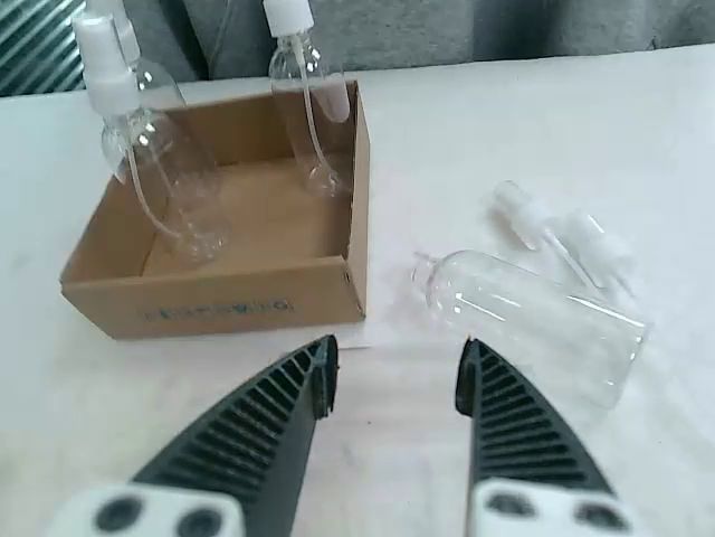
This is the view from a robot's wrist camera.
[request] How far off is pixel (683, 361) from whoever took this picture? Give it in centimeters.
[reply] ~24.0 centimeters
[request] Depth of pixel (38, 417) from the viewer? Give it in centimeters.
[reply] ~29.0 centimeters
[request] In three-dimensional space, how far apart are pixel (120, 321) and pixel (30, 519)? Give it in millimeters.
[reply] ~109 millimeters
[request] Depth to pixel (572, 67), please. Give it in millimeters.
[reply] ~429 millimeters
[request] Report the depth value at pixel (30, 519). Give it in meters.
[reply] ~0.252 meters
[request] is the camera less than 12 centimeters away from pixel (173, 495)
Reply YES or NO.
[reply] YES
